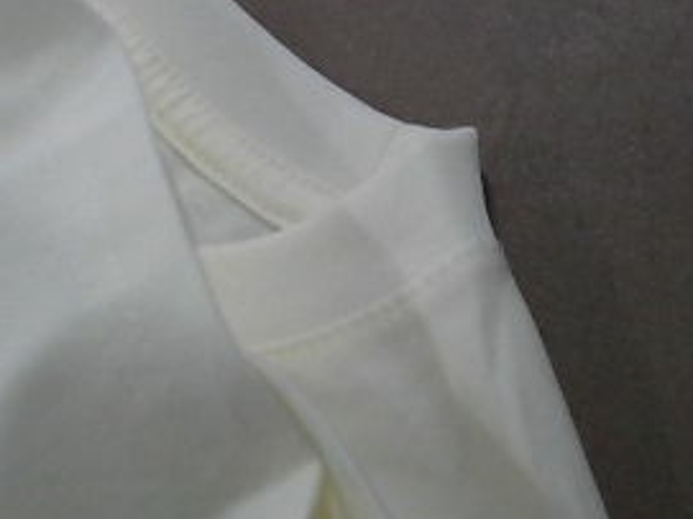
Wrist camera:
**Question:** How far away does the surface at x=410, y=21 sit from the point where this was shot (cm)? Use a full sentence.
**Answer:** The depth of the surface at x=410, y=21 is 22.0cm.

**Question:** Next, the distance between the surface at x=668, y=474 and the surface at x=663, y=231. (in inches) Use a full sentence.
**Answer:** The vector from the surface at x=668, y=474 to the surface at x=663, y=231 has a length of 1.6in.

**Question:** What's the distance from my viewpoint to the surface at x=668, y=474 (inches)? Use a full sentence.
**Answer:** The range from the camera to the surface at x=668, y=474 is 7.0in.

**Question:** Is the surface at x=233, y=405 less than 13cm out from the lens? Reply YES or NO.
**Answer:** NO.

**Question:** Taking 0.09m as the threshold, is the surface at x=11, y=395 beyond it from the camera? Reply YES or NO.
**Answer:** YES.

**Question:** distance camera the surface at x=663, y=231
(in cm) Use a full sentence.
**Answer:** The surface at x=663, y=231 is at a depth of 19.1cm.

